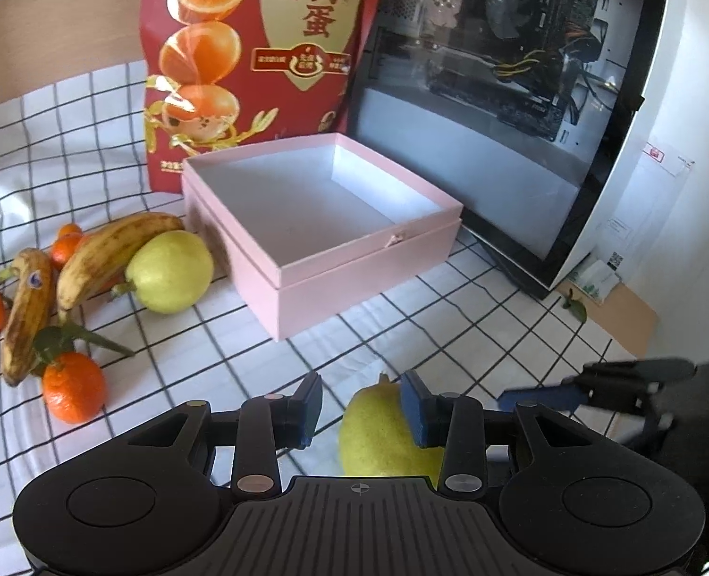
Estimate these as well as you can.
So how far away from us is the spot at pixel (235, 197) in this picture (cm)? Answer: Somewhere near 35.8 cm.
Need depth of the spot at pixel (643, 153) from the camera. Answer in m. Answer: It's about 0.323 m away.
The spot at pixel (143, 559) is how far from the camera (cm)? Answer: About 3.6 cm from the camera.
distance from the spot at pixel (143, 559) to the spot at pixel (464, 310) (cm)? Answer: It's about 30.1 cm.
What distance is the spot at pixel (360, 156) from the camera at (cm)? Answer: The spot at pixel (360, 156) sits about 39.1 cm away.
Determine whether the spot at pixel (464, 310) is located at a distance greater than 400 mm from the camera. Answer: no
